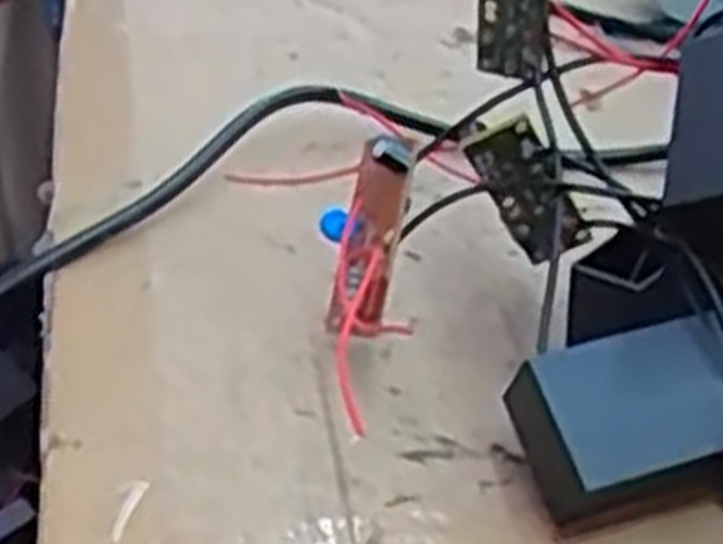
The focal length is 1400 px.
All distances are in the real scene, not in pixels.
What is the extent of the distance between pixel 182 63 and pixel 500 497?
21.1cm

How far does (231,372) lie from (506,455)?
0.203ft

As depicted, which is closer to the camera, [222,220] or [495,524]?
[495,524]

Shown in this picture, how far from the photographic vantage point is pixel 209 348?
1.008 ft

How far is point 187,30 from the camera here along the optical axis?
44.7cm

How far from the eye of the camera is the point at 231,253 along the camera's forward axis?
0.339 m

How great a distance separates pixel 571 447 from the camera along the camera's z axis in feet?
0.856

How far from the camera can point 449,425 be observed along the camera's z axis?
11.39 inches

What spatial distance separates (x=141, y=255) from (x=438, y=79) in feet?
0.428

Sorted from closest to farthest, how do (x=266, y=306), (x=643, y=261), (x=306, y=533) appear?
(x=306, y=533), (x=643, y=261), (x=266, y=306)

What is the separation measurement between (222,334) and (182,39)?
158 mm

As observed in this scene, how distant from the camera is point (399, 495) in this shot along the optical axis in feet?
0.896

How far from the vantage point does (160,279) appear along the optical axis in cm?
32.6

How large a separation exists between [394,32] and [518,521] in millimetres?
225

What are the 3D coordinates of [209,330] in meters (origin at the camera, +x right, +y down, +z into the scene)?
(-0.033, 0.013, 0.312)

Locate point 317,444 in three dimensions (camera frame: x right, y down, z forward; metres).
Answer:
(-0.009, 0.034, 0.282)

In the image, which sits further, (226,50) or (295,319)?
(226,50)

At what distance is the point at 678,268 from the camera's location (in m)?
0.283

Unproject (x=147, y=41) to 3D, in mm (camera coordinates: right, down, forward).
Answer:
(-69, -74, 451)

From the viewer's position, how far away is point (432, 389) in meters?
0.297

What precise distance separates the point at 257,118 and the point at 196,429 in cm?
12.0

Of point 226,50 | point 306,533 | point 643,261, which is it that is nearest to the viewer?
point 306,533

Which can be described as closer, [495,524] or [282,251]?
[495,524]
